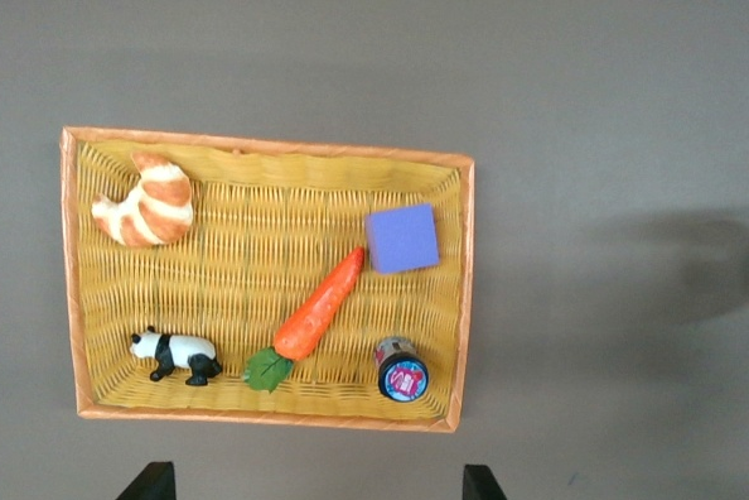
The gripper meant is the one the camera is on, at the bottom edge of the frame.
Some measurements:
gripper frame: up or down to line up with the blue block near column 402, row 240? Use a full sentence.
To aim directly at the blue block near column 402, row 240, the end effector must shift, in its own frame, up.
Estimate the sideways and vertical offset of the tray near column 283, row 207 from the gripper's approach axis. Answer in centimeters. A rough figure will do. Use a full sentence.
To line the gripper up with the tray near column 283, row 207 in its own frame, it should move 6 cm left and 14 cm up.
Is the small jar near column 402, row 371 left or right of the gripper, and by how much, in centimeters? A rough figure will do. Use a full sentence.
The off-center distance of the small jar near column 402, row 371 from the gripper centerline is 6 cm right.
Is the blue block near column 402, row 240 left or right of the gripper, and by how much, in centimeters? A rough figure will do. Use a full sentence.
The off-center distance of the blue block near column 402, row 240 from the gripper centerline is 6 cm right.
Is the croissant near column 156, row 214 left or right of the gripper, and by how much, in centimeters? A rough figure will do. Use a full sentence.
The off-center distance of the croissant near column 156, row 214 from the gripper centerline is 18 cm left.
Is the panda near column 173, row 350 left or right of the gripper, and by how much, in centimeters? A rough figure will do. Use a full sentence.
The off-center distance of the panda near column 173, row 350 from the gripper centerline is 18 cm left.
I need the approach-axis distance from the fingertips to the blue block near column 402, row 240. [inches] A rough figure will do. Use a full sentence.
For the fingertips to be even with the blue block near column 402, row 240, the arm must advance 13 in.
